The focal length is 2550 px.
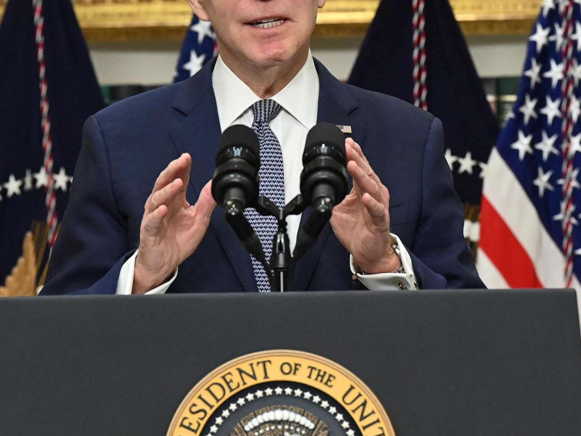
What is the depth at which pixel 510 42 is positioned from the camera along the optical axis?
8.21 meters

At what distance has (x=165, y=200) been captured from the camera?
323 centimetres

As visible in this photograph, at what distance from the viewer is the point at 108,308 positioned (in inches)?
107

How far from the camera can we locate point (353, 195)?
11.0 feet

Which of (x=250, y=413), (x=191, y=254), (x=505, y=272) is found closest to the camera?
(x=250, y=413)

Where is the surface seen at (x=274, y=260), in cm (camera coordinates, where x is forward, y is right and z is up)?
(310, -2, -5)

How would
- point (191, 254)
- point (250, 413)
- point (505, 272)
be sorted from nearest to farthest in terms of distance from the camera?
point (250, 413) → point (191, 254) → point (505, 272)

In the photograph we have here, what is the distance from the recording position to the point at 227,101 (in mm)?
4185

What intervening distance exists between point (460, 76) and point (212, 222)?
3776 mm

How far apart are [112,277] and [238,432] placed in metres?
0.99

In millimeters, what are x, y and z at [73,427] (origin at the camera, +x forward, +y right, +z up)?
(2640, -225, -217)

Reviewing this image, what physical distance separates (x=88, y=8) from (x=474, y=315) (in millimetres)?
5586

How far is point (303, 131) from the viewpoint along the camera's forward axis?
4.19 m

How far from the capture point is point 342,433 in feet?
8.51

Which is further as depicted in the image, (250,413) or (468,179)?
(468,179)

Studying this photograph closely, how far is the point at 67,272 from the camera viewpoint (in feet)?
12.8

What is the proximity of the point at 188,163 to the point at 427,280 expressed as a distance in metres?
0.57

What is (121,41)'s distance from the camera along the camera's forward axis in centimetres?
823

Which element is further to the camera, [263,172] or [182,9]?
[182,9]

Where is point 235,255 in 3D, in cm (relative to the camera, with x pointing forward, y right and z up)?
(383, -8, -6)

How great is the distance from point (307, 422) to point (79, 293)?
30.8 inches

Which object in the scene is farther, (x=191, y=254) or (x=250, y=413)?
(x=191, y=254)

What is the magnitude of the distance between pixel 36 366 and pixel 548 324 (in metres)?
0.54
